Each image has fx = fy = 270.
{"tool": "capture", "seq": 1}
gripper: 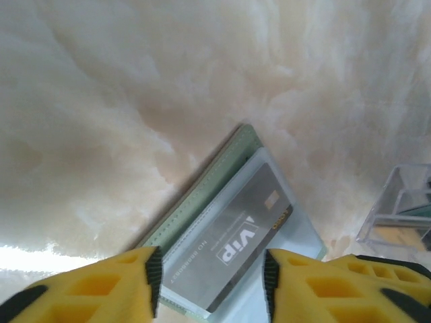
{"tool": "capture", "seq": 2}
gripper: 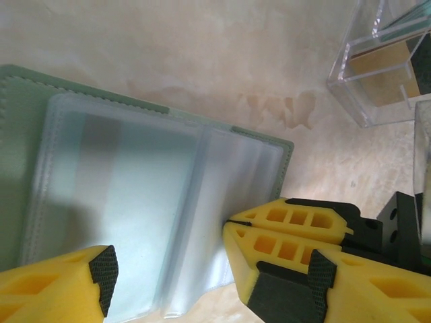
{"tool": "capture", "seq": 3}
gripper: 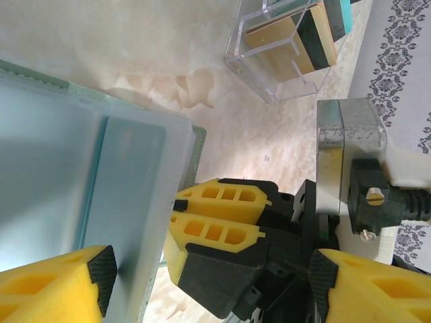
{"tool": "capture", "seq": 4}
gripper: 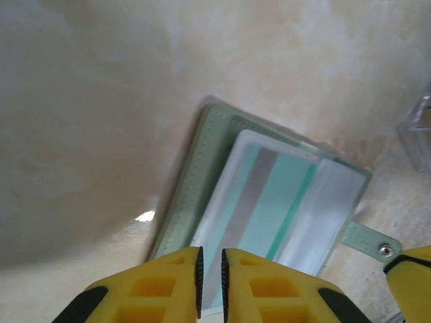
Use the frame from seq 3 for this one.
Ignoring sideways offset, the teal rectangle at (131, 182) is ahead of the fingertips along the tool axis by 0.7 inches.
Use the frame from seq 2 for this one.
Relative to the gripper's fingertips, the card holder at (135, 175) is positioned 1.2 inches left, 0.8 inches up and 0.9 inches forward.
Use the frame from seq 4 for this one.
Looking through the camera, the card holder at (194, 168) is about 4.2 inches away.
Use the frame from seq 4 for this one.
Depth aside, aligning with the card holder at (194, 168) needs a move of 0.3 inches left and 0.9 inches up.
